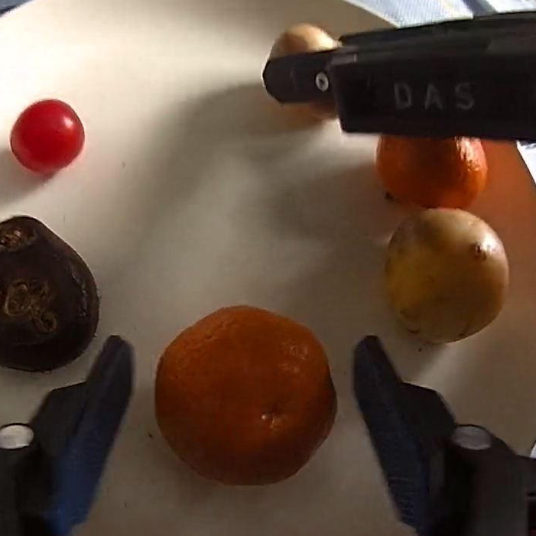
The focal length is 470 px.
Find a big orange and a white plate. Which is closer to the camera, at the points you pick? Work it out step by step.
Big orange: pixel (245, 392), depth ~ 10.0 cm
White plate: pixel (173, 48), depth ~ 20.7 cm
Compare the depths: 10.0 < 20.7
Closer: big orange
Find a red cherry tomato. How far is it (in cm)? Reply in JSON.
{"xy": [47, 136], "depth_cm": 15.1}
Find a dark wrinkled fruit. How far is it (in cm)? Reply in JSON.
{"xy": [29, 293], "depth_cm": 12.3}
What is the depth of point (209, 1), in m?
0.21
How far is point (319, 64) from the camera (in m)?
0.15
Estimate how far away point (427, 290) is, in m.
0.14
